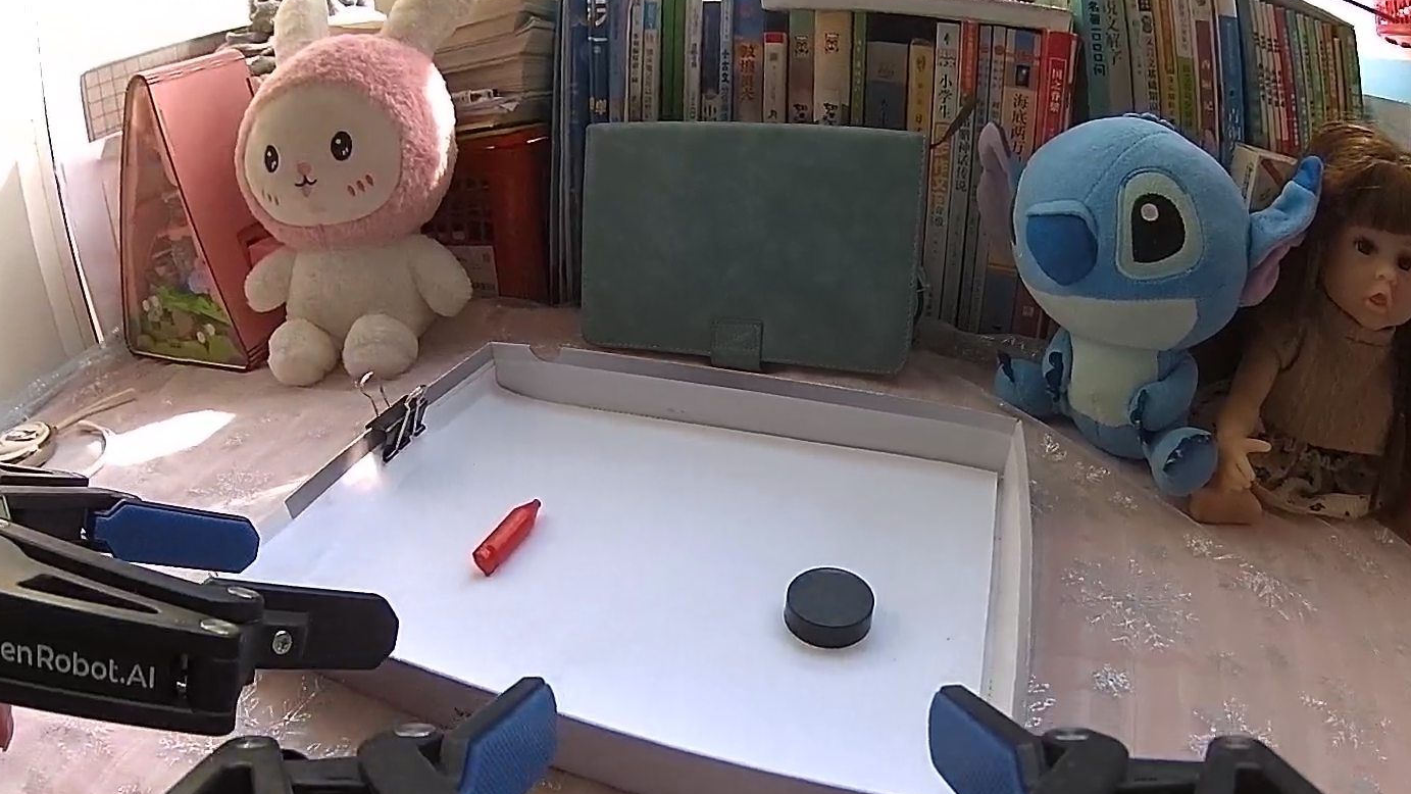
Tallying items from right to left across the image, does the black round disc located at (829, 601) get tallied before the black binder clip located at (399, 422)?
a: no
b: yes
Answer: b
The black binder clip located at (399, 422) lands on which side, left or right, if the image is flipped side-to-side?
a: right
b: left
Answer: a
